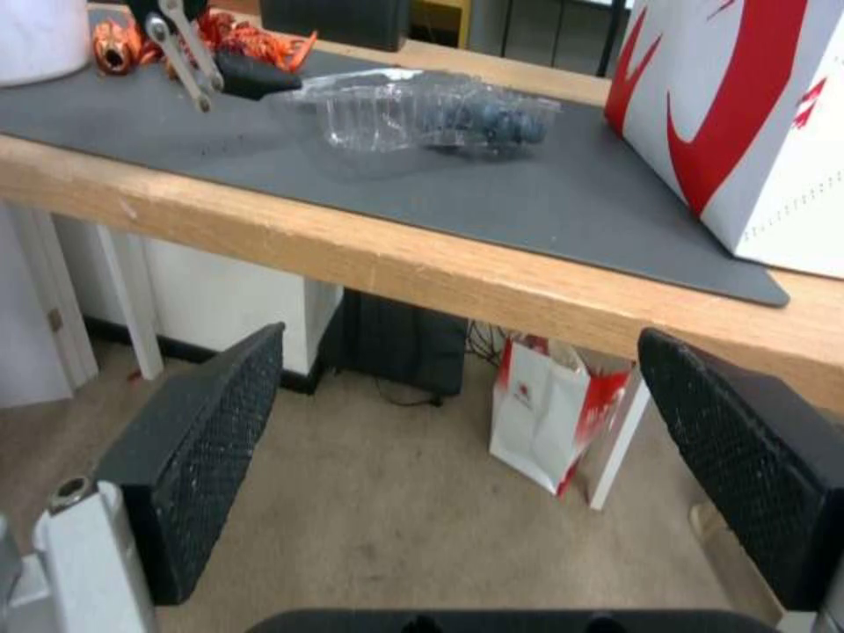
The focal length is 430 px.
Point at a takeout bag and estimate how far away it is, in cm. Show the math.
Location: (555, 396)
Opposite edges: (493, 399), (599, 431)
Apparent size = sqrt((599 - 493)^2 + (431 - 399)^2) = 111 px
Physical size ≈ 27.8 cm
Depth = focal length * physical size / apparent size = 430 * 27.8 / 111 = 107.7 cm
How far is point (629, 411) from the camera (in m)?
1.016
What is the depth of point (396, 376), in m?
1.329
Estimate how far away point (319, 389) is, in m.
1.330
